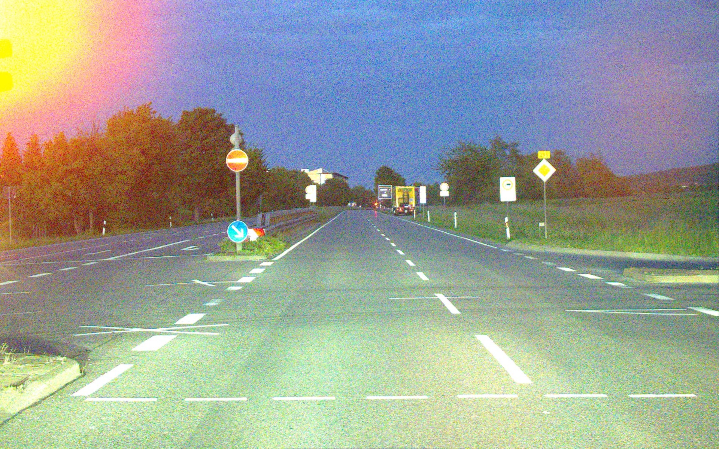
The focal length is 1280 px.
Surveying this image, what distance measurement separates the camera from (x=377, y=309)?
1861 centimetres

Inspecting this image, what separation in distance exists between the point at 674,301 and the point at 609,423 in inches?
475

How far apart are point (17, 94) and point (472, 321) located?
25.6 feet

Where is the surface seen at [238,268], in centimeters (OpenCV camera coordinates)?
(-275, 111, 2971)

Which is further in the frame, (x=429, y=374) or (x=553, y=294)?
(x=553, y=294)

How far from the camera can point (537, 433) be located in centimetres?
850

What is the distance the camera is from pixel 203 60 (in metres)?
34.9

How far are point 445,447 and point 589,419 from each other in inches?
61.7

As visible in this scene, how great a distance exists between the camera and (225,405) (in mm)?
9621

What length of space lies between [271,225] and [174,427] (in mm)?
34027

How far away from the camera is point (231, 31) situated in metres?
34.9

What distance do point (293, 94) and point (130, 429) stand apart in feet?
88.2

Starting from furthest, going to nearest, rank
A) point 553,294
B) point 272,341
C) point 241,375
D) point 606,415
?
point 553,294
point 272,341
point 241,375
point 606,415

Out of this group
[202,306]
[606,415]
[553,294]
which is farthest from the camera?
[553,294]

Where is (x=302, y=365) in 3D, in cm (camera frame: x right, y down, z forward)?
(-52, 136, 1206)

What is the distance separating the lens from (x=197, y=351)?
13353 mm

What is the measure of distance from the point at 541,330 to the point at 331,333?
102 inches

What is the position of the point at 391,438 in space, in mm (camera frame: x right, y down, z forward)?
(223, 1415, 8362)

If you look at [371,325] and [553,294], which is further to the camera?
[553,294]

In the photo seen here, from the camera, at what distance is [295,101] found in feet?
115

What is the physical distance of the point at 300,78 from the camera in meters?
34.7

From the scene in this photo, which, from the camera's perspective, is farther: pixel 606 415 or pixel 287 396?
pixel 287 396

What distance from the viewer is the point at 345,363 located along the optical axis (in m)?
12.4
